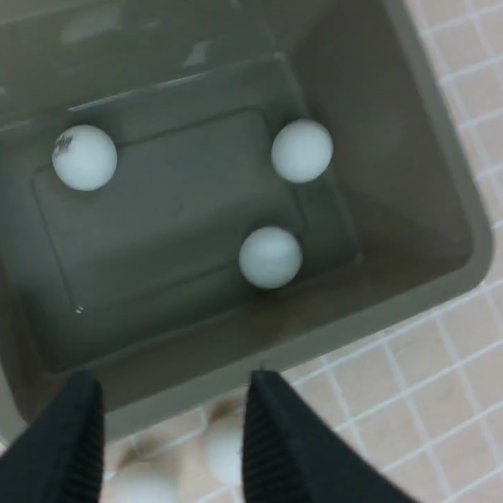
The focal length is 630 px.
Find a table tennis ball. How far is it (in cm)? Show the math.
Location: (84, 154)
Edge pixels: (84, 125), (84, 191)
Size in the image = 191 - 125 = 66 px
Real size: about 4.0 cm
Depth = focal length * real size / size in the image = 630 * 4.0 / 66 = 38.2 cm
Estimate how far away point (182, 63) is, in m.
0.423
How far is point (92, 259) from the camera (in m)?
0.406
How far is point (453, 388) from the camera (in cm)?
45.5
